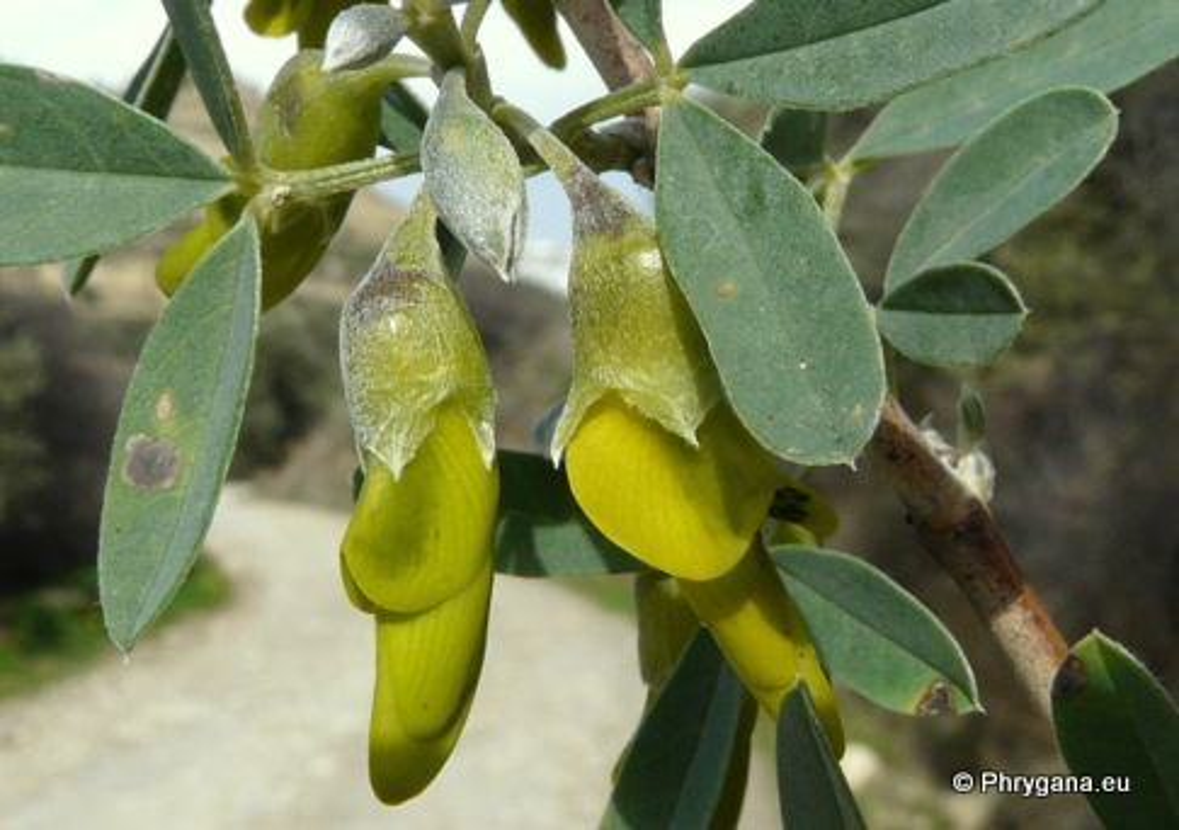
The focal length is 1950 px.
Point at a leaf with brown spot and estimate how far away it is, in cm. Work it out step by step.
Pixel: (178, 435)
Edge pixels: (120, 644), (246, 222)
Size in the image = sqrt((246 - 120)^2 + (644 - 222)^2) = 440 px
True size ≈ 1.6 cm
Depth = focal length * true size / size in the image = 1950 * 1.6 / 440 = 7.1 cm
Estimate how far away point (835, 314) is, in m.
0.065
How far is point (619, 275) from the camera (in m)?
0.069
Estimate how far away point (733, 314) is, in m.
0.066
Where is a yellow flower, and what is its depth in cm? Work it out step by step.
Pixel: (418, 503)
Edge pixels: (418, 197), (423, 785)
Size in the image = sqrt((423 - 418)^2 + (785 - 197)^2) = 588 px
True size ≈ 2.1 cm
Depth = focal length * true size / size in the image = 1950 * 2.1 / 588 = 7.0 cm
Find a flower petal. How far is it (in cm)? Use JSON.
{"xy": [673, 486], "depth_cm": 6.9}
